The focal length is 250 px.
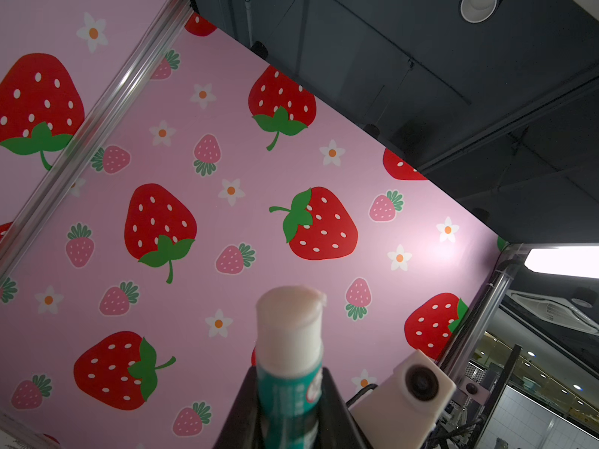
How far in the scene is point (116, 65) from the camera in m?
0.569

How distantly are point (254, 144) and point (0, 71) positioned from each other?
0.435 m

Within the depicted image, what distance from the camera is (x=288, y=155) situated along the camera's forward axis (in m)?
0.622

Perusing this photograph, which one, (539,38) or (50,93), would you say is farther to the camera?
(539,38)

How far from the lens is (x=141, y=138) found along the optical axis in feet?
1.985

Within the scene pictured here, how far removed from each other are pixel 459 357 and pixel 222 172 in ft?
2.338

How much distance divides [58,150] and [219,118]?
1.147 feet

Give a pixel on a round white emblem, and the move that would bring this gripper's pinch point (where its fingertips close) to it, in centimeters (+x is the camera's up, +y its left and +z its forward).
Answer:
[314, 388], offset (1.2, -0.5, -2.6)

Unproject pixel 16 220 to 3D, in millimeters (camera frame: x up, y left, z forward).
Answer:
(9, 614, 541)

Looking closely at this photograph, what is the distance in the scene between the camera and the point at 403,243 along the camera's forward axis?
631 millimetres

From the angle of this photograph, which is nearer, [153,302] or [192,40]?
[153,302]

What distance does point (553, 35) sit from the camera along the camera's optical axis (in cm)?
166.8

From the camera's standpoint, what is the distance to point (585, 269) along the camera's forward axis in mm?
470

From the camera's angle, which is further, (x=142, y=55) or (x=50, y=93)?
(x=142, y=55)

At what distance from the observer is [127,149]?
601mm

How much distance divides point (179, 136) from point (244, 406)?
655 millimetres

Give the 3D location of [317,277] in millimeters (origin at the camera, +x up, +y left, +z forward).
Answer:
(-121, -42, 607)

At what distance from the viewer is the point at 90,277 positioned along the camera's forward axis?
0.571m
